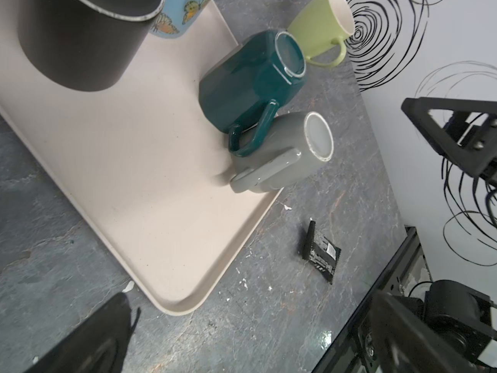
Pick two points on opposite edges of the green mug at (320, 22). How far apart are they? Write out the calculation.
Actual size ≈ 9.6 cm
Edge pixels: (305, 6), (346, 50)
Size in the image = √((346 − 305)² + (50 − 6)²) = 60 px
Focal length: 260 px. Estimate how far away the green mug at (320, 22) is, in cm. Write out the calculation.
Distance = focal length × actual size / size in the image = 260 × 9.6 / 60 = 41.6 cm
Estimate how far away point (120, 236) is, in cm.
21.7
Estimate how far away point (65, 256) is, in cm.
19.1
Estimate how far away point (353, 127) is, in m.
0.587
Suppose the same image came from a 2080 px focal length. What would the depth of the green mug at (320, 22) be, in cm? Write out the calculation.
Distance = focal length × actual size / size in the image = 2080 × 9.6 / 60 = 332.8 cm
